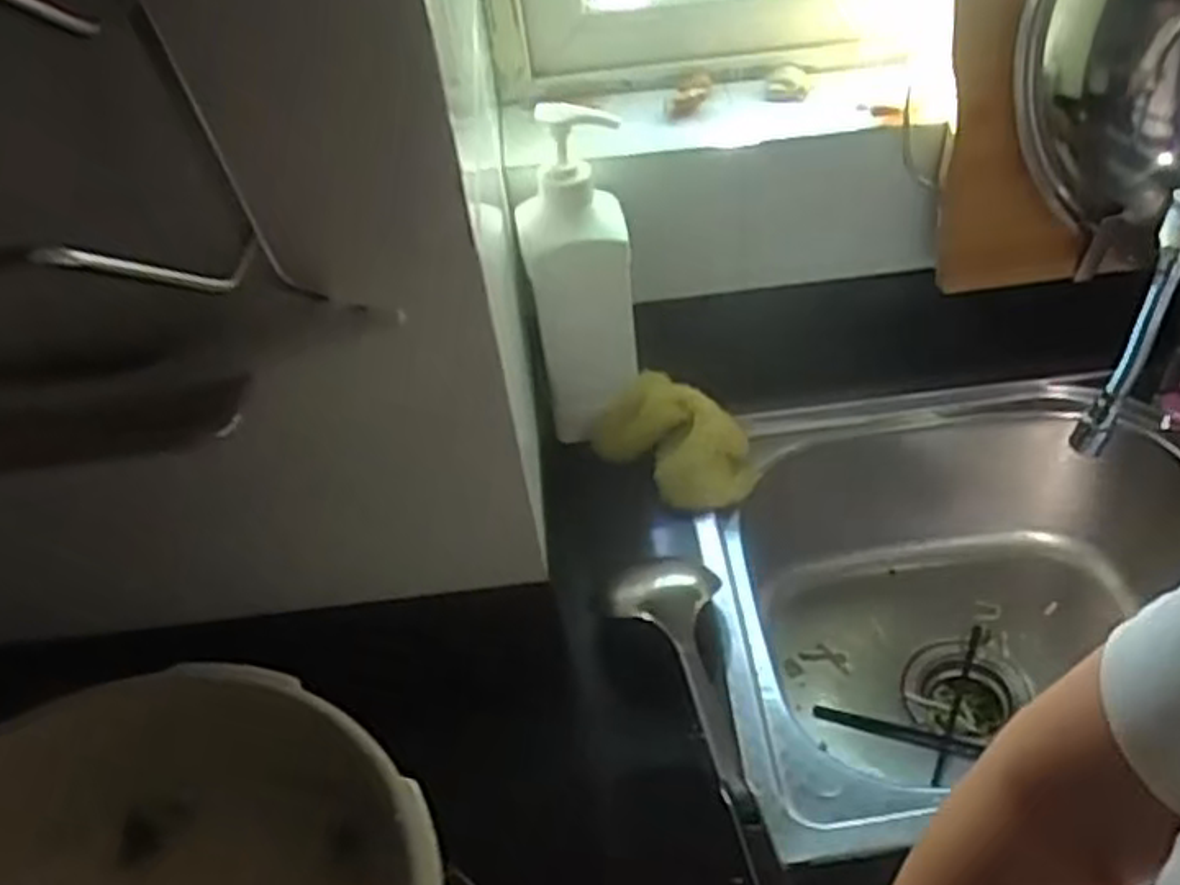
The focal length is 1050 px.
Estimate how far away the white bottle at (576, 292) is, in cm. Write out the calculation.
Edge pixels: (557, 102), (587, 440)
True size: about 26.4 cm
Apparent size = sqrt((587 - 557)^2 + (440 - 102)^2) = 339 px
Depth = focal length * true size / apparent size = 1050 * 26.4 / 339 = 81.8 cm
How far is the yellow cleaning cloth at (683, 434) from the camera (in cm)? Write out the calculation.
Edge pixels: (616, 398), (749, 493)
True size: about 13.3 cm
Apparent size = sqrt((749 - 616)^2 + (493 - 398)^2) = 163 px
Depth = focal length * true size / apparent size = 1050 * 13.3 / 163 = 85.7 cm
